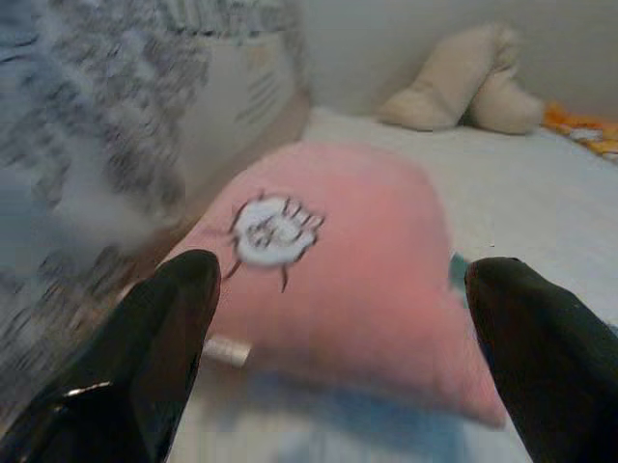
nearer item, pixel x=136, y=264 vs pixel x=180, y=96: pixel x=136, y=264
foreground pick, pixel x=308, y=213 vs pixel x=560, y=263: pixel x=308, y=213
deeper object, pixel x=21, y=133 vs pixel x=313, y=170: pixel x=313, y=170
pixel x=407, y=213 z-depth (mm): 378
